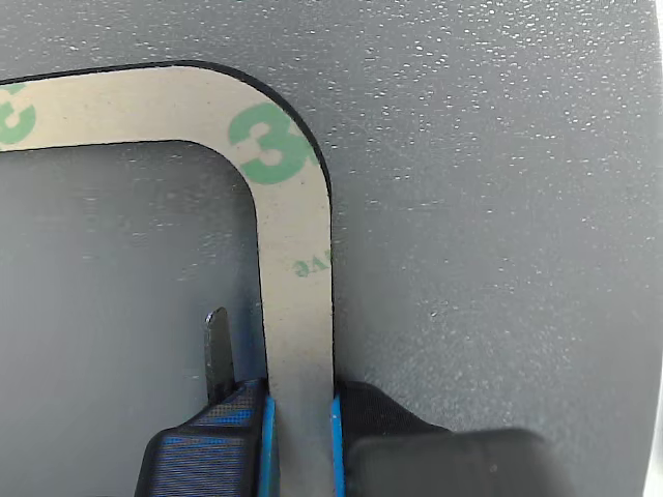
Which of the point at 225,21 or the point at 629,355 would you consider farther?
the point at 629,355

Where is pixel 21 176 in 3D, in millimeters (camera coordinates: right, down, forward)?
(-58, -16, 115)

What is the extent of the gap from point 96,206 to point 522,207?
7.3 cm

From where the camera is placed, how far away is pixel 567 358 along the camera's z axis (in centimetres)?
13.4

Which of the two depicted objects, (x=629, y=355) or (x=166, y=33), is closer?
(x=166, y=33)

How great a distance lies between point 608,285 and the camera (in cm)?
12.6

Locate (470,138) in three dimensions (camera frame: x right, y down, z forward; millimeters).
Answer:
(21, -20, 112)

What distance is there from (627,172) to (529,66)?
2.7 centimetres

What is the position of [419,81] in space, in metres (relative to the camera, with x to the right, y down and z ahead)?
(0.012, -0.029, 0.108)

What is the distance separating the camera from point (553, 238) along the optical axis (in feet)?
0.398

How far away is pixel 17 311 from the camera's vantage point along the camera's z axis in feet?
0.421

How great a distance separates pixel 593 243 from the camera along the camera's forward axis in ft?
0.399

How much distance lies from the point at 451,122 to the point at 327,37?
24 mm

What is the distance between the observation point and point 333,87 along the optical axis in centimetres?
10.8

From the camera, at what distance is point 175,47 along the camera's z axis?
4.12 inches

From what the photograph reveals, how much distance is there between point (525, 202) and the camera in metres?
0.118

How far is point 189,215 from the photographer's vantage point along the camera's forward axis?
0.119 m

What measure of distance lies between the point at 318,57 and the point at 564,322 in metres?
0.067

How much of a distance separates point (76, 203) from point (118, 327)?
0.026 m
